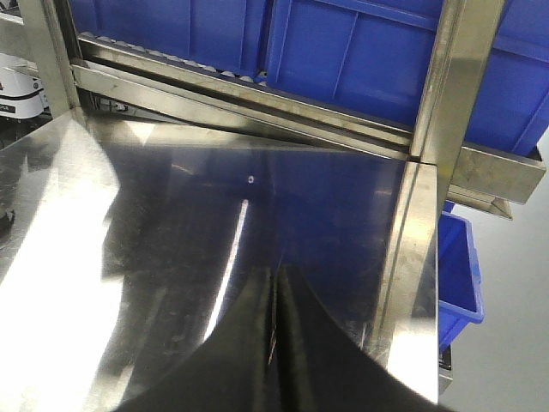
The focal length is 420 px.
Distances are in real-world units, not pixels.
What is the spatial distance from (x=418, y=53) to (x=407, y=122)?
0.11m

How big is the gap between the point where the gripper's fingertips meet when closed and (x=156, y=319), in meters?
0.30

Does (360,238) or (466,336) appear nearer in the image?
(360,238)

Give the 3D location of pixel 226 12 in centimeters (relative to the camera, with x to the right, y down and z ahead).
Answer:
(-8.2, -30.8, 72.9)

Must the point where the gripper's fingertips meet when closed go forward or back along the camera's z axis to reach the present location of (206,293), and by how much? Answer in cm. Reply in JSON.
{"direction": "forward", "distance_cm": 29.1}

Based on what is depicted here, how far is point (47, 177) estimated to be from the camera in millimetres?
564

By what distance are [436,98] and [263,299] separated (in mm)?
543

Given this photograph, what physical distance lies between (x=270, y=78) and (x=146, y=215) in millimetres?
352

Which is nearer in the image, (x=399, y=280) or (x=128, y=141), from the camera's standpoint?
(x=399, y=280)

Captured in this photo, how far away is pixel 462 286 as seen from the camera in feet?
3.44

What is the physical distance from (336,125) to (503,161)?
10.05 inches

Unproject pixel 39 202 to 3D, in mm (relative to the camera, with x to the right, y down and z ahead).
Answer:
(-284, 12, 518)

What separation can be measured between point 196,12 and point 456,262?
2.932 feet

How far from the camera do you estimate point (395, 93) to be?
67.9cm

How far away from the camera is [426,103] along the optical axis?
22.80 inches

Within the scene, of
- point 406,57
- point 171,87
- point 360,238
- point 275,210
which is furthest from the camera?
point 171,87

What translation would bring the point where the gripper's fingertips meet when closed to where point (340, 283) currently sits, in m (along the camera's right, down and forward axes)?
(0.067, 0.062, 0.308)

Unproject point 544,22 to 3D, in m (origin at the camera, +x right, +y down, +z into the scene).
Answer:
(0.358, -0.226, 0.566)

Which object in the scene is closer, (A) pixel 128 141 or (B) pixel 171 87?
(A) pixel 128 141

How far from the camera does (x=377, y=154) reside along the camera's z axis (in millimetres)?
663

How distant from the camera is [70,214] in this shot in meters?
0.50

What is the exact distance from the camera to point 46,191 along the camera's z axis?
0.54 metres

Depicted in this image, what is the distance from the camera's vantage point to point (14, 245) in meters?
0.46

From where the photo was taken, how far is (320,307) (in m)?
0.09

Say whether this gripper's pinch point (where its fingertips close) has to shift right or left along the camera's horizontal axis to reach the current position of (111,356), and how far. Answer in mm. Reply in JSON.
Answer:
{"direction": "left", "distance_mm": 135}

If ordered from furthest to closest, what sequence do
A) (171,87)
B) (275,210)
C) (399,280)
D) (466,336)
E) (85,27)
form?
(466,336)
(85,27)
(171,87)
(275,210)
(399,280)

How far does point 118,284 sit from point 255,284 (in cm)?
35.3
